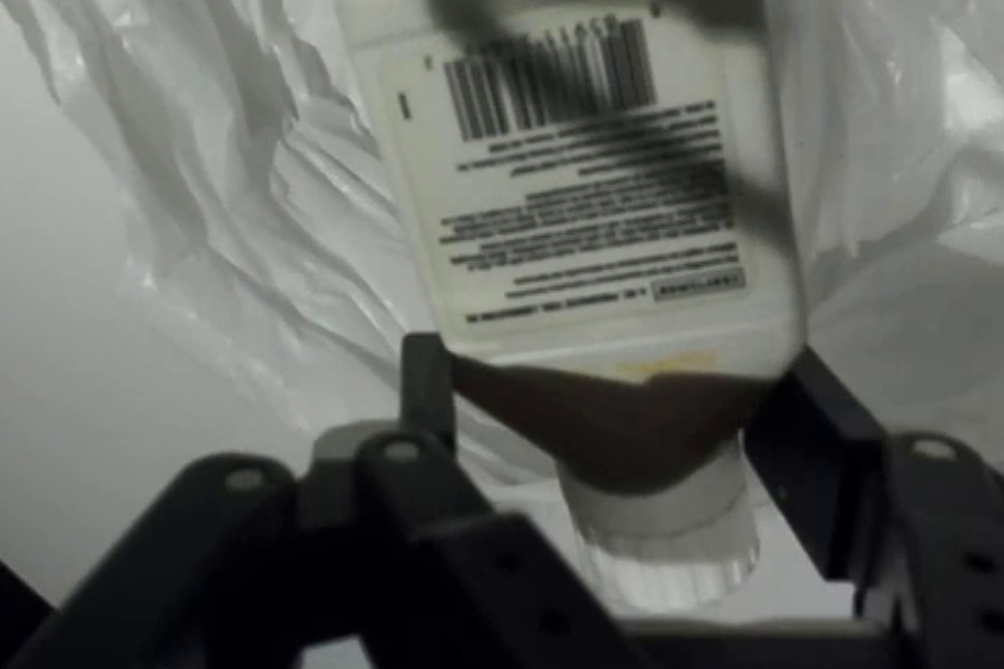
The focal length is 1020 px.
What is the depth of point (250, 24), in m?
0.32
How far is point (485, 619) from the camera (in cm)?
8.8
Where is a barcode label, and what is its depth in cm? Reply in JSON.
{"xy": [565, 75], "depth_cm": 14.7}
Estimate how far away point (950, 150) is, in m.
0.25
